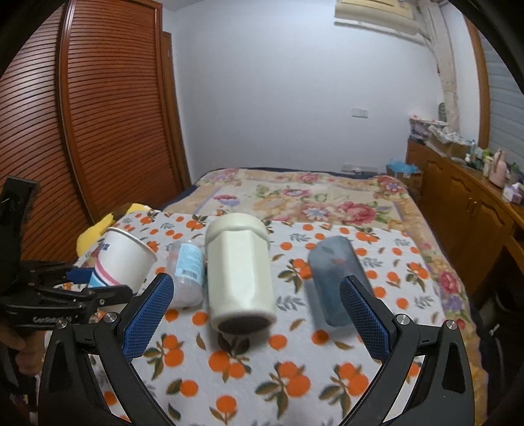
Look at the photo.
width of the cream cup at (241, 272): 7.0 cm
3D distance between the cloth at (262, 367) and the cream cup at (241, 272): 10.9 cm
